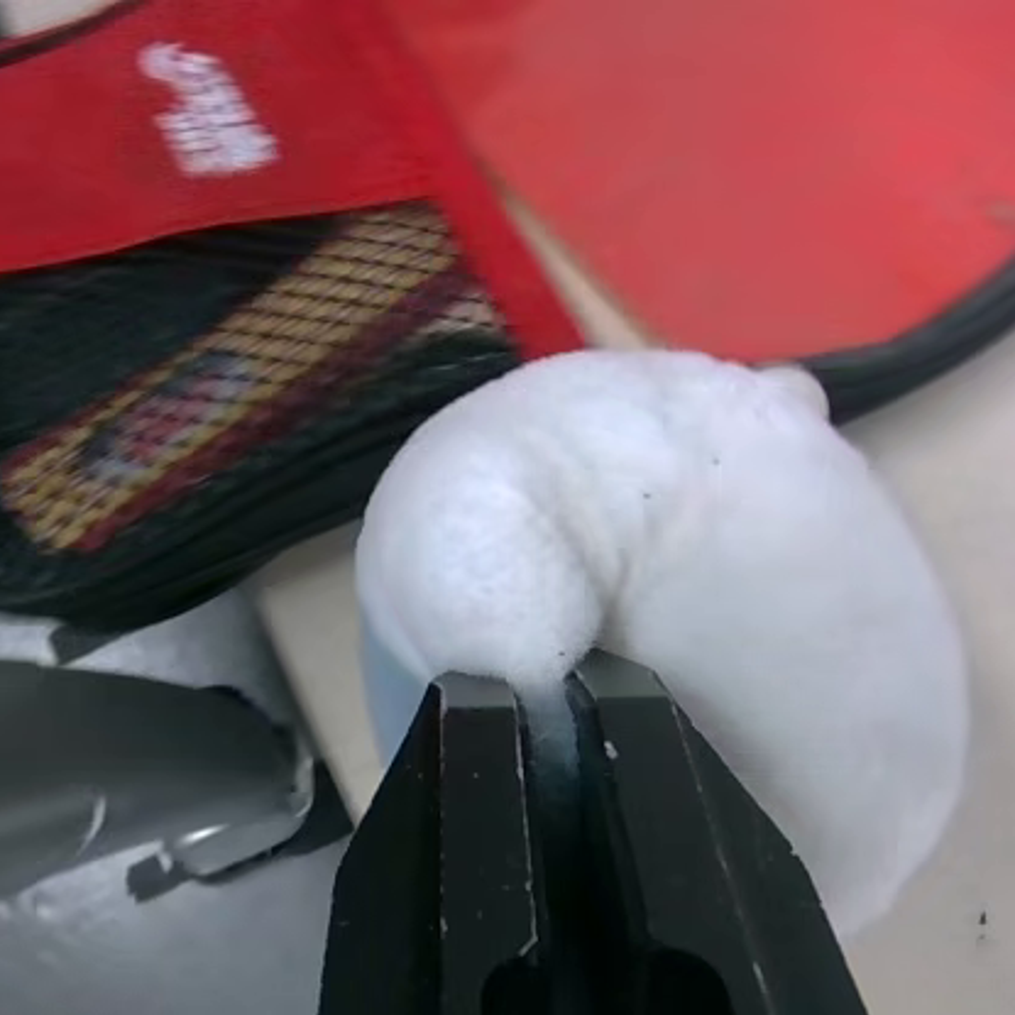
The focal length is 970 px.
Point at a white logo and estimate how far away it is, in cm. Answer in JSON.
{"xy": [214, 133], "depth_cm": 19.6}
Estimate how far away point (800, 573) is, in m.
0.10
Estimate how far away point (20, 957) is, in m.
0.89
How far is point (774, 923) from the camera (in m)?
0.06
